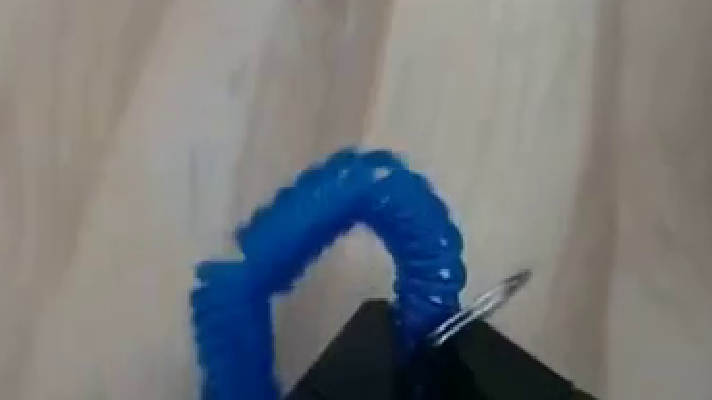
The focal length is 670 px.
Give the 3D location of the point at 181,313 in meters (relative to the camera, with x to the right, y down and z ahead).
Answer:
(-0.027, 0.018, 0.104)

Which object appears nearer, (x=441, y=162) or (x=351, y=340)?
(x=351, y=340)

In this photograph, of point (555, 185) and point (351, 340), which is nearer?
point (351, 340)

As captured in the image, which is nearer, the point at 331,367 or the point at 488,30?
the point at 331,367

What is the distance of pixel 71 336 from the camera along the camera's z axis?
0.337 feet

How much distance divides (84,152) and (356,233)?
50mm

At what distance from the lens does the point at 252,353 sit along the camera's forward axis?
0.307ft

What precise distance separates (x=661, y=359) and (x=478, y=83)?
0.180 ft

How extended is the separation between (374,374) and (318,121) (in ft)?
0.180

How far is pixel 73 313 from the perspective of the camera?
0.103 metres

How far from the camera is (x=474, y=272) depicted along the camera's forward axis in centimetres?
10.6

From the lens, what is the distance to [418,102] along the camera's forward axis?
120 mm

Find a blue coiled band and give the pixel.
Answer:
(341,287)

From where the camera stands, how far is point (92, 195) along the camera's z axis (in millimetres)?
113

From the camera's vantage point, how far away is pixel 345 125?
0.117 m

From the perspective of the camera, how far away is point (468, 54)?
0.408 ft

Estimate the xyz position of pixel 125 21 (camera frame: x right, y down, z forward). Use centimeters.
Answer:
(-4.4, -3.4, 12.8)

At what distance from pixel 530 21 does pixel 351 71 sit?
0.117ft
